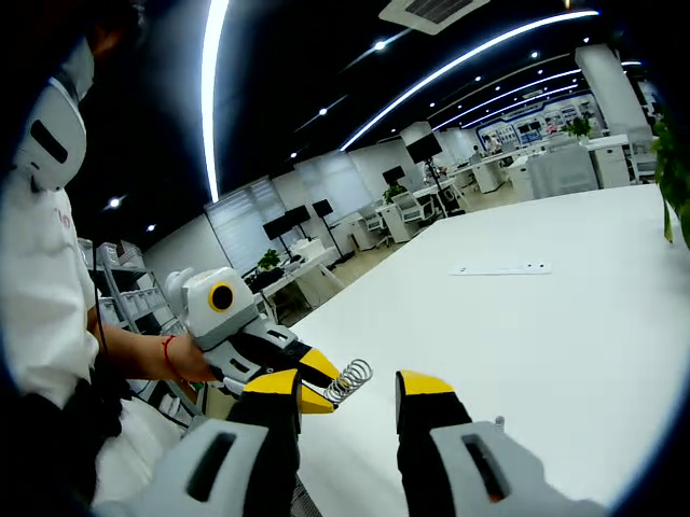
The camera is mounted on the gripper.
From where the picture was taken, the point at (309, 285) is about 3.0 meters away.
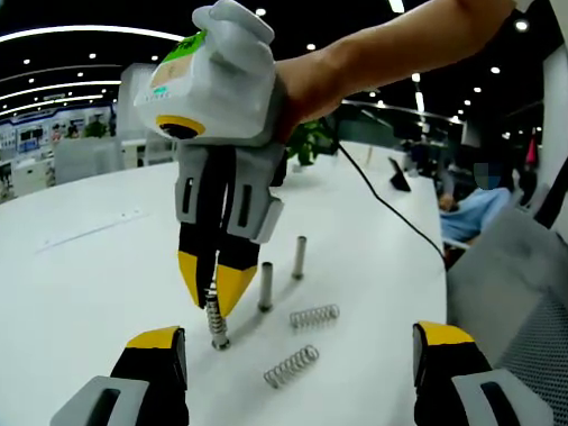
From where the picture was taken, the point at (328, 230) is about 0.5 meters away.
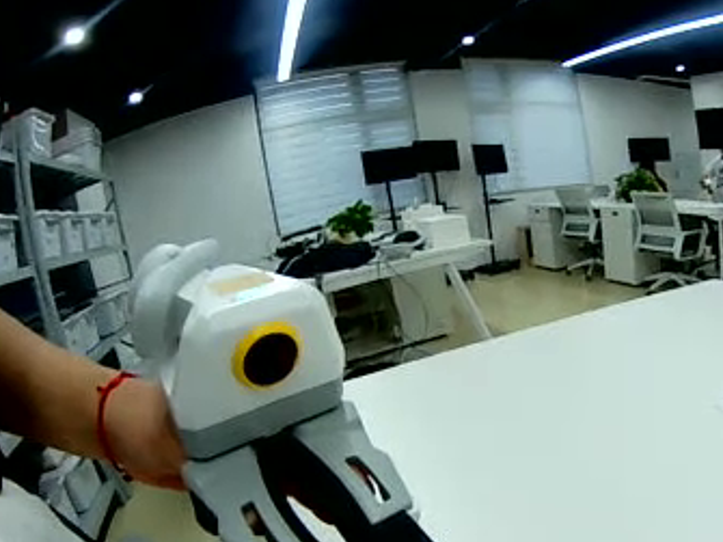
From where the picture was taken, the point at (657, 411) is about 0.5 meters away.
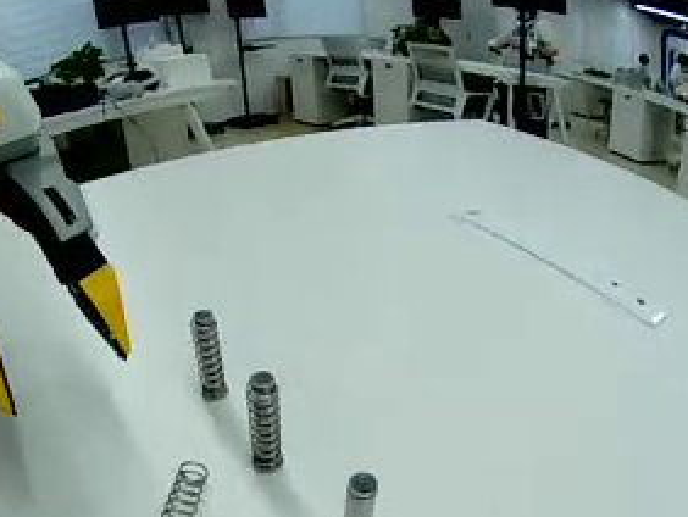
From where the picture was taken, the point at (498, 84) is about 3.7 meters away.
